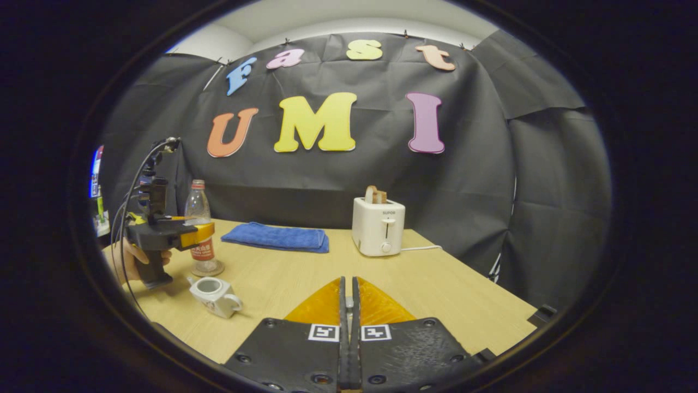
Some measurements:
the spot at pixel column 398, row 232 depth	49.4cm.
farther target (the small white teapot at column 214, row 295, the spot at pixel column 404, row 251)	The spot at pixel column 404, row 251.
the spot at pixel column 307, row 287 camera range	34.0cm.
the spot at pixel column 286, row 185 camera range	75.9cm.
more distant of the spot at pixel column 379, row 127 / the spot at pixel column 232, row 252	The spot at pixel column 379, row 127.
